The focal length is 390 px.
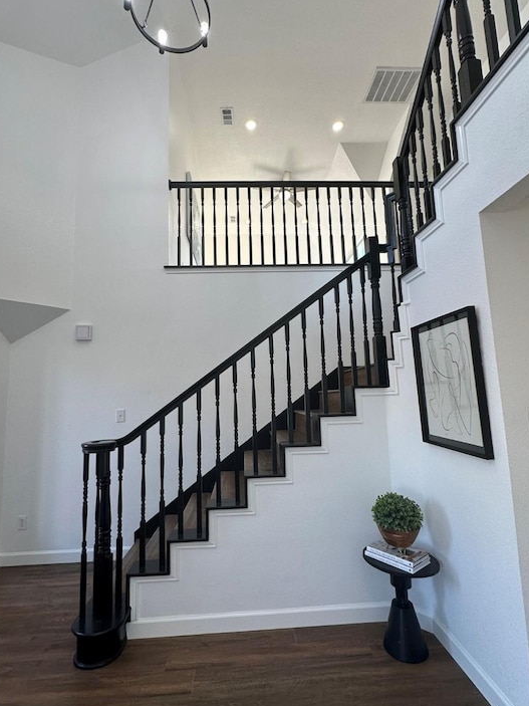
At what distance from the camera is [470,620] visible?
2040 mm

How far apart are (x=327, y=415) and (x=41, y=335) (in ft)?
9.46

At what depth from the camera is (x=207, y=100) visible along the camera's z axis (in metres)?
5.27

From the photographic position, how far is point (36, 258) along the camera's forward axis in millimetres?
3656

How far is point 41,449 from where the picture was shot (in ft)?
12.0

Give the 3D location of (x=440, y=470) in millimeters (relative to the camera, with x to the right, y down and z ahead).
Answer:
(1022, 684, 2276)

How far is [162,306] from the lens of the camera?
3935 millimetres

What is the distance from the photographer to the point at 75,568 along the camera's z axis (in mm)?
3454

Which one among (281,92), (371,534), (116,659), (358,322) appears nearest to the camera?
(116,659)

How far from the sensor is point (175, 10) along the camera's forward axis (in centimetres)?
414

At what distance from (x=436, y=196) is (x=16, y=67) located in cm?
408

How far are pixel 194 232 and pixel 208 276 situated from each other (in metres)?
1.49

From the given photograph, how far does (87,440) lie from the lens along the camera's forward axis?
12.2 ft

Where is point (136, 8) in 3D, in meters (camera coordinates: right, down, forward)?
(-1.35, -3.60, 4.05)

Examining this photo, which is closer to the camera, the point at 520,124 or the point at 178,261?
the point at 520,124

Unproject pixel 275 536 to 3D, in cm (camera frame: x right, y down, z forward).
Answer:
(7, 120, 254)

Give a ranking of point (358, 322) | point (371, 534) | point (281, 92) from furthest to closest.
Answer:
point (281, 92) → point (358, 322) → point (371, 534)

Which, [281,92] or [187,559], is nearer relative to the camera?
[187,559]

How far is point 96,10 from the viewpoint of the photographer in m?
3.79

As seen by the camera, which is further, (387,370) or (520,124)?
(387,370)

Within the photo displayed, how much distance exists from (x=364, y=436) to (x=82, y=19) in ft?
15.4

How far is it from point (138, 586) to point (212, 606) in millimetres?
484

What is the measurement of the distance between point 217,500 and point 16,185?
3392 millimetres
